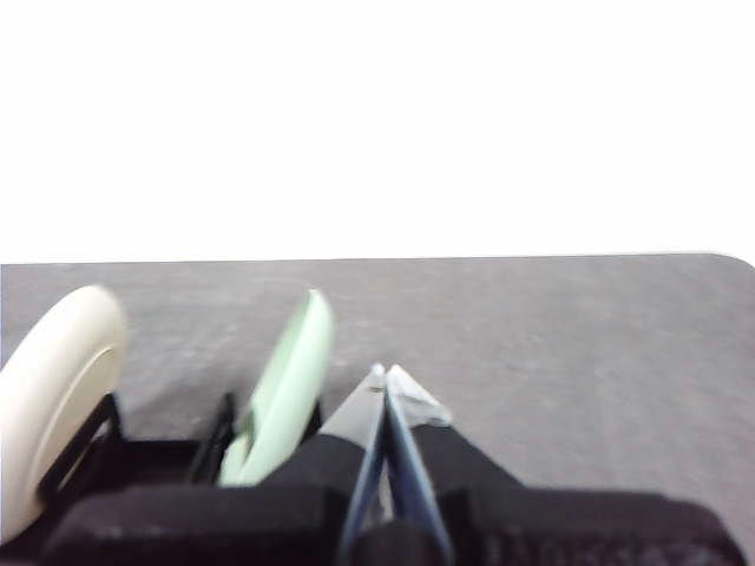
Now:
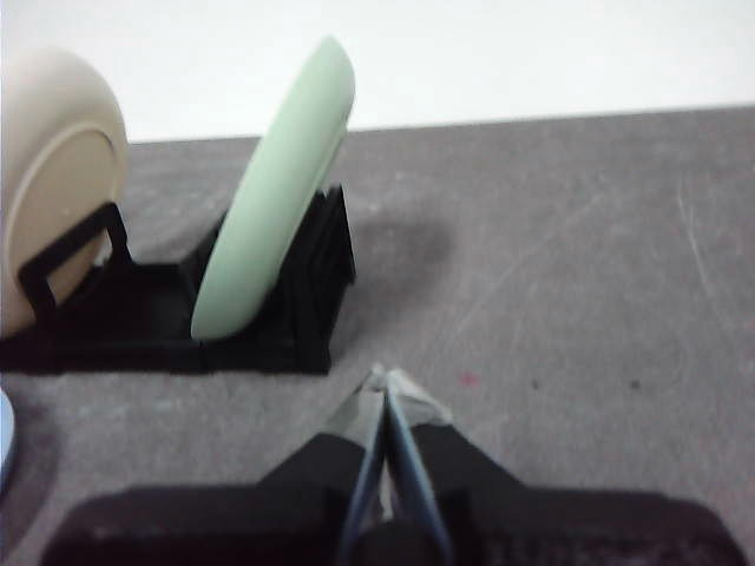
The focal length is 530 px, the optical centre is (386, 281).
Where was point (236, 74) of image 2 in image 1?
[212, 211]
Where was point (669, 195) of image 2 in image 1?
[590, 361]
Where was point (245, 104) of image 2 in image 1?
[219, 235]
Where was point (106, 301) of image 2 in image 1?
[102, 481]
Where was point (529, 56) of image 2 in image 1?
[474, 208]
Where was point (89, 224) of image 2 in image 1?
[93, 420]
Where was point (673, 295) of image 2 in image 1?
[590, 479]
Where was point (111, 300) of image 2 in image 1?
[106, 479]
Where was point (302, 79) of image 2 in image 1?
[299, 362]
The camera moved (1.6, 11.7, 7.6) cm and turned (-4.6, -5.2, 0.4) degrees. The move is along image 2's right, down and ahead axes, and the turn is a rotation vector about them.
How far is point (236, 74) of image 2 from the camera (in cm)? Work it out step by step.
In image 1: (212, 211)
Lens distortion: small
With the camera's turn undone = (212, 211) rotated by (4.6, 5.2, -0.4) degrees = (261, 171)
Shift in y = 171 - 74 = 97 px
Pixels from centre = 171 - 281 = -110 px
Depth = (focal length * move down - pixels from centre * move ahead) / shift = (530 * 11.7 - (-110) * 7.6) / 97 = (6201 - (-836)) / 97 = 7037 / 97 = 72.5 cm
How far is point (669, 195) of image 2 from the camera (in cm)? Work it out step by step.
In image 1: (590, 361)
Lens distortion: small
With the camera's turn undone = (590, 361) rotated by (4.6, 5.2, -0.4) degrees = (646, 319)
Shift in y = 319 - 195 = 124 px
Pixels from centre = 319 - 281 = 38 px
Depth = (focal length * move down - pixels from centre * move ahead) / shift = (530 * 11.7 - 38 * 7.6) / 124 = (6201 - 288.8) / 124 = 5912.2 / 124 = 47.7 cm
